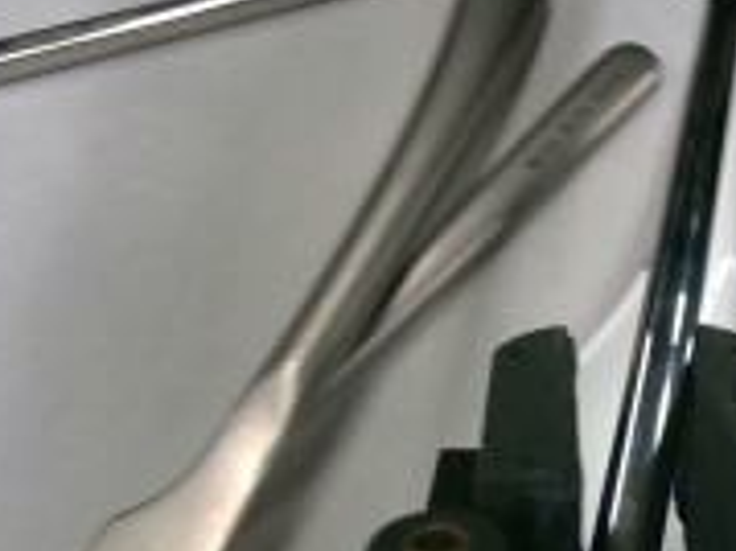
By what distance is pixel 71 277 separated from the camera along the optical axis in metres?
0.191

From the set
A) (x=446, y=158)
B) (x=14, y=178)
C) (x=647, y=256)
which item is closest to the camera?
(x=647, y=256)

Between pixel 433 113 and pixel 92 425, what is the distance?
0.088 m

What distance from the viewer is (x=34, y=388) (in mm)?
182

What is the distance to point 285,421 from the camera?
6.20 inches

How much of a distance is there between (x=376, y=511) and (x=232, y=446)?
27 millimetres

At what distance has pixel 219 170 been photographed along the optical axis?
0.194 meters

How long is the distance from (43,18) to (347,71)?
2.80 inches

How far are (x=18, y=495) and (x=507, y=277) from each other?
0.319 ft

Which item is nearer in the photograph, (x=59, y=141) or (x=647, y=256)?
(x=647, y=256)

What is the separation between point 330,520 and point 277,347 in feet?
0.107

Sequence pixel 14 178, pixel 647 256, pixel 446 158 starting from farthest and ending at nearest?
pixel 14 178 → pixel 446 158 → pixel 647 256

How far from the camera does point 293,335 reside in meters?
0.165

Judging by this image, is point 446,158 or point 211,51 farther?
point 211,51

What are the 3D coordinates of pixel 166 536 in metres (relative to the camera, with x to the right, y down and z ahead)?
(-0.031, 0.042, 0.149)

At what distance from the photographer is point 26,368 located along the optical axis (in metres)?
0.184

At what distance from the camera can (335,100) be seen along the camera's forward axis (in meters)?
0.196

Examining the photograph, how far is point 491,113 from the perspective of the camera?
18.3cm

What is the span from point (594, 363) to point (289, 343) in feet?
0.180

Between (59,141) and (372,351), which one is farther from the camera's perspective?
(59,141)

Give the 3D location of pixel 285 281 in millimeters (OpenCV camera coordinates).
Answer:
(-15, 1, 181)

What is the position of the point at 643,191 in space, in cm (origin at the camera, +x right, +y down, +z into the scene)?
(5.4, -1.7, 17.2)

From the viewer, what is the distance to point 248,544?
0.161 metres
